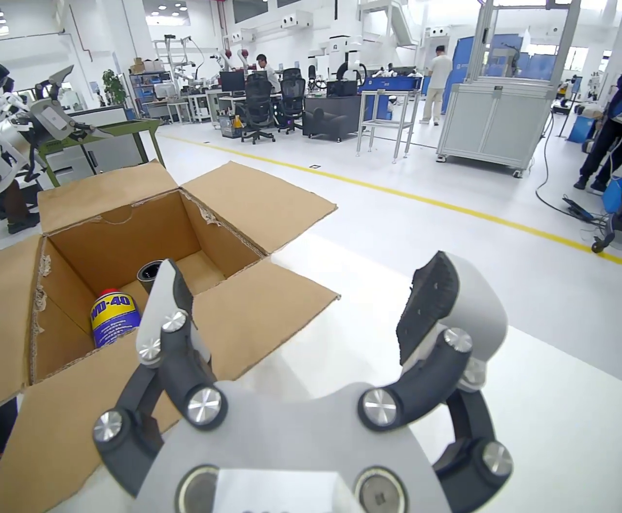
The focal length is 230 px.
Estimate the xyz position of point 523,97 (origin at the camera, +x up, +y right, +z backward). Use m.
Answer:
(1.478, 2.172, -1.985)

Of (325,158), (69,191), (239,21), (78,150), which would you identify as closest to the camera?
(69,191)

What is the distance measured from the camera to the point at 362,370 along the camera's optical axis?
0.32m

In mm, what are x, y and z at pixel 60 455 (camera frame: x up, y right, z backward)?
(-132, -152, -130)

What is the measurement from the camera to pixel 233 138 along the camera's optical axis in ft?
15.28

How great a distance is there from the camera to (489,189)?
6.983 ft

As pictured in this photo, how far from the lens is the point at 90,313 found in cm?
36.6

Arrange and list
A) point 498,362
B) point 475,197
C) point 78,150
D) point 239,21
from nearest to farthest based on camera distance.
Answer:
point 498,362 < point 78,150 < point 475,197 < point 239,21

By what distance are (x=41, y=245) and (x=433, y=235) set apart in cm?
181.3

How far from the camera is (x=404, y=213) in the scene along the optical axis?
1832 mm

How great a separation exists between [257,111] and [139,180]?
14.755 feet

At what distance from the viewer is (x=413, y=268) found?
133.3 cm

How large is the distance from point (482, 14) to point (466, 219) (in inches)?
84.34

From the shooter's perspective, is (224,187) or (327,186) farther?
(327,186)

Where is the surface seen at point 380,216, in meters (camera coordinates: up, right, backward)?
(0.260, 0.636, -1.822)

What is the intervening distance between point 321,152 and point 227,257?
345.0 cm

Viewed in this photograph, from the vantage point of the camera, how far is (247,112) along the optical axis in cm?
422.4

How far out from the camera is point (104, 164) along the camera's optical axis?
1.68 m

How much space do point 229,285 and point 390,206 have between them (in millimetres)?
1954

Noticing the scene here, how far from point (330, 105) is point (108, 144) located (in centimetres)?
322.1

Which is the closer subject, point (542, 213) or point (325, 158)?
point (542, 213)

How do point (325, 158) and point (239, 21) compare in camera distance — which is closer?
point (325, 158)

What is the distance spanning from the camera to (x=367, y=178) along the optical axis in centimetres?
248.7
